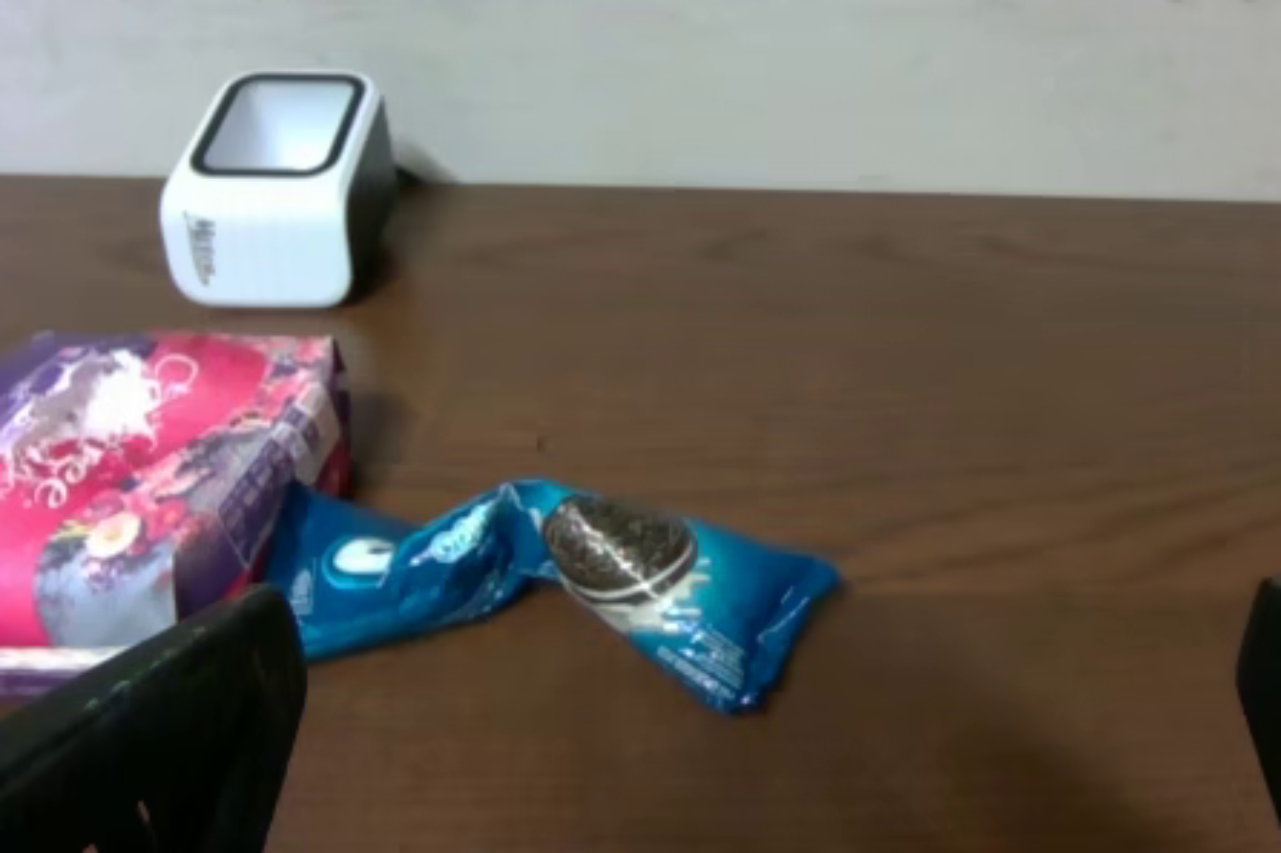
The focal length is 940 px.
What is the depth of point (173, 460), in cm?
27.9
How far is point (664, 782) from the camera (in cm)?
25.3
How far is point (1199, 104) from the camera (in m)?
0.573
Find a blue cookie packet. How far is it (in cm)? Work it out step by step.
Location: (705, 595)
Endpoints: (273, 548), (806, 618)
Apparent size = sqrt((806 - 273)^2 + (618 - 548)^2) = 538 px
True size ≈ 16.3 cm
Distance from the camera = focal length * true size / apparent size = 940 * 16.3 / 538 = 28.5 cm
